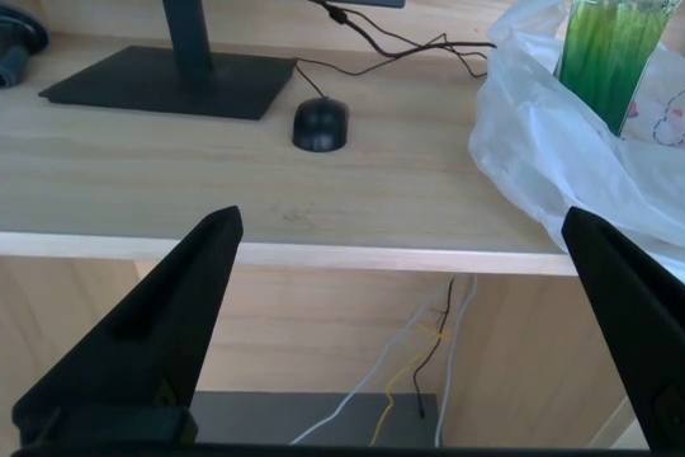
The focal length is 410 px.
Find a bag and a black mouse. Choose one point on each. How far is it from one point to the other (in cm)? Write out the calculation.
Bag: pixel (678, 179), depth ≈ 21.9 cm
Black mouse: pixel (320, 119), depth ≈ 37.6 cm
Offset across the image ≈ 22.7 cm
Depth offset = 37.6 - 21.9 = 15.7 cm
Distance = sqrt(offset across the image^2 + depth offset^2) = sqrt(22.7^2 + 15.7^2) = 27.6 cm
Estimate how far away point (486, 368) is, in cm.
77.8
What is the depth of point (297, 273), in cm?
88.1
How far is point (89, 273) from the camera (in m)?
0.719
